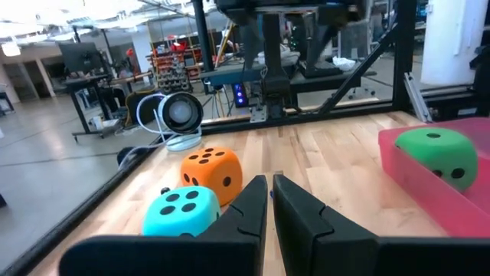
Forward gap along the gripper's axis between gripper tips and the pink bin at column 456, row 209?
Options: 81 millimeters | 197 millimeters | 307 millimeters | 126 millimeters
126 millimeters
